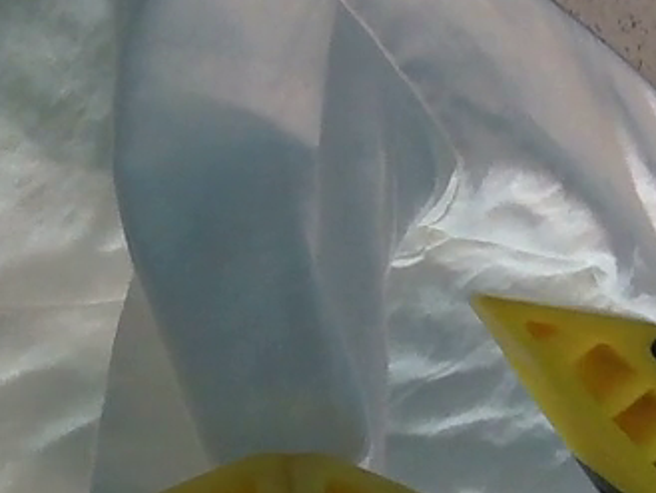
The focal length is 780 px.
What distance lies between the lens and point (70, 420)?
22.3cm

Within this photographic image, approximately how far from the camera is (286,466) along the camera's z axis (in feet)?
0.282

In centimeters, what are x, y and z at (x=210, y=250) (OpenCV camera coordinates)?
(-1.8, 0.1, 12.1)

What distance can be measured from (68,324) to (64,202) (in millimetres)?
35

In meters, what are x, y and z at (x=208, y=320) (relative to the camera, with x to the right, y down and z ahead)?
(-0.018, 0.011, 0.118)

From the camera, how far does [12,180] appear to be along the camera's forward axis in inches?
7.43

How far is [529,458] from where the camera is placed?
14.99 inches

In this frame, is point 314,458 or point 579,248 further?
point 579,248

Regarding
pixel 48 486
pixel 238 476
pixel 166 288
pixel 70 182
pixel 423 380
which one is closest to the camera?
pixel 238 476

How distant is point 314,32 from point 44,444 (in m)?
0.145

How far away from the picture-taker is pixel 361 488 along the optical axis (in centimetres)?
8.2

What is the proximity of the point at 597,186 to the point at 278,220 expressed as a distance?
243 mm

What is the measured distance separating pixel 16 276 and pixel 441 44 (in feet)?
0.535

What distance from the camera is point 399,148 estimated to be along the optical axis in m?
0.261

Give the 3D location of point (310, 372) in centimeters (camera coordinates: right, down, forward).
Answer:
(-0.3, 1.8, 11.4)

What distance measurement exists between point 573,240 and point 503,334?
0.544 ft

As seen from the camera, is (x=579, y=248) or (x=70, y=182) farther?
(x=579, y=248)

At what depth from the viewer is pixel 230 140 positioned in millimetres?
129

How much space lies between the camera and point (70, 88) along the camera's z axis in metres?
0.193

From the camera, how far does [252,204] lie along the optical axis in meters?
0.125

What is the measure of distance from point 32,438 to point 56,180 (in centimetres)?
7.5

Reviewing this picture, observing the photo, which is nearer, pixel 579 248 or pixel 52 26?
pixel 52 26

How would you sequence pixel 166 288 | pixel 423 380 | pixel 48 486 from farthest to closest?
pixel 423 380 → pixel 48 486 → pixel 166 288
